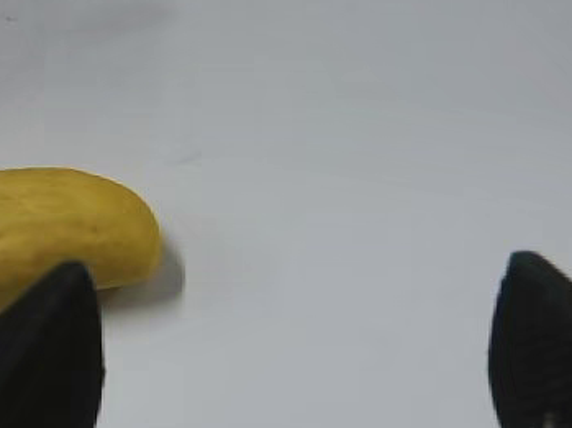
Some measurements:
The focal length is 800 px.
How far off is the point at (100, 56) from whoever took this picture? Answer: 45.4 cm
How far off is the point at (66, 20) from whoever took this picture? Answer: 47.0 cm
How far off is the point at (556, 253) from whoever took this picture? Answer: 37.8 cm
